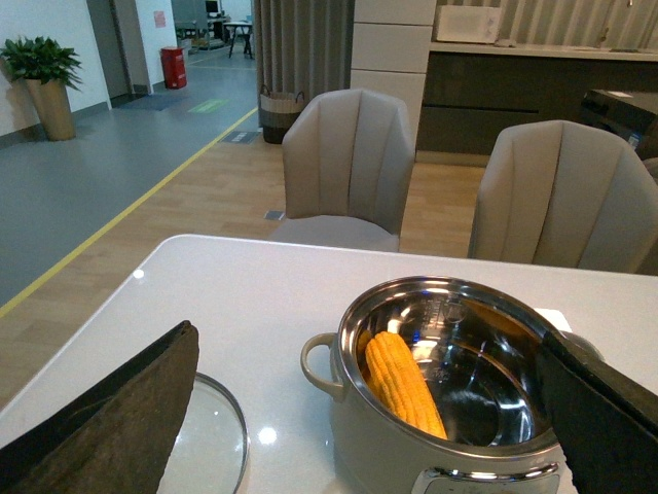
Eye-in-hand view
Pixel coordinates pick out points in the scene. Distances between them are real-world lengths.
Between pixel column 190, row 448 and pixel column 31, row 416, the distance is 20.5 cm.
From where the picture was taken, pixel column 475, row 472 is about 30.8 cm away.
The estimated depth of pixel column 520, row 251 from the camera is 112.0 cm.
Of pixel column 75, row 415 and pixel column 190, row 448, nearest the camera position is pixel column 75, row 415.
